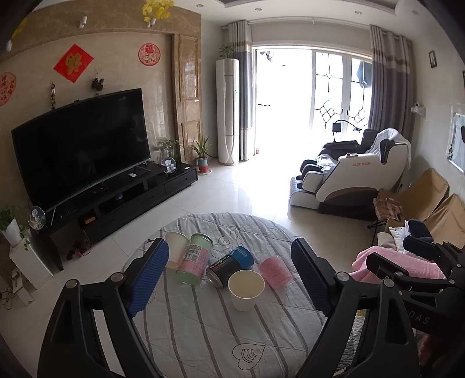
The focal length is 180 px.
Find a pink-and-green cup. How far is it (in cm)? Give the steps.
Position in the image: (194, 259)
Edge pixels: (183, 254), (207, 264)
Size in pixels = sqrt((207 - 183)^2 + (264 - 254)^2) = 26 px
Actual size: about 6.3 cm
Depth = focal length * actual size / size in pixels = 180 * 6.3 / 26 = 43.6 cm
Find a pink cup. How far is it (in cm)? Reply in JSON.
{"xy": [275, 271], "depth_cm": 38.2}
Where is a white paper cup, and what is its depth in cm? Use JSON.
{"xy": [246, 289], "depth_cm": 33.1}
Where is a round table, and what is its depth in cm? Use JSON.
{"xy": [203, 334], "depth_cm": 28.7}
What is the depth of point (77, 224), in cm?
124.7
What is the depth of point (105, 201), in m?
1.504
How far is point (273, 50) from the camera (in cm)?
234.4
